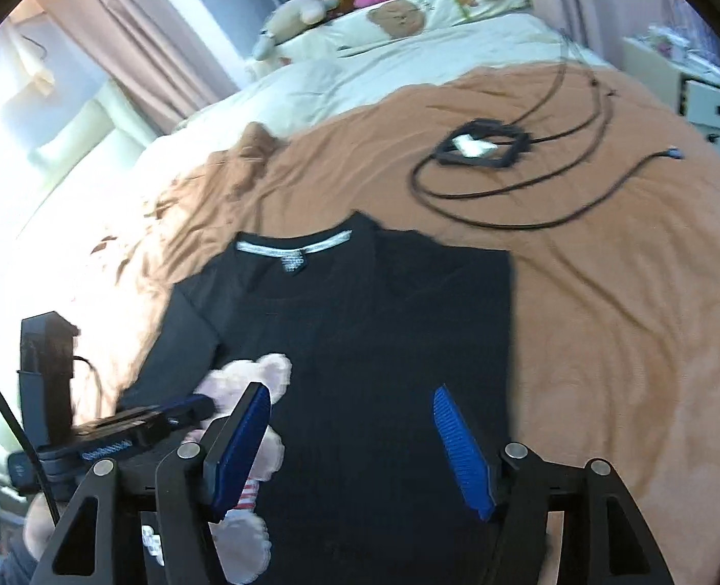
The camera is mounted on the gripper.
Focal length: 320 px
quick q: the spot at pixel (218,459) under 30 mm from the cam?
No.
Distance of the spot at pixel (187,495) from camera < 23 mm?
No.
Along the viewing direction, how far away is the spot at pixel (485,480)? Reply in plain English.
It's roughly 66 mm from the lens.
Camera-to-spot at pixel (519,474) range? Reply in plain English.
I'd say 64 mm.
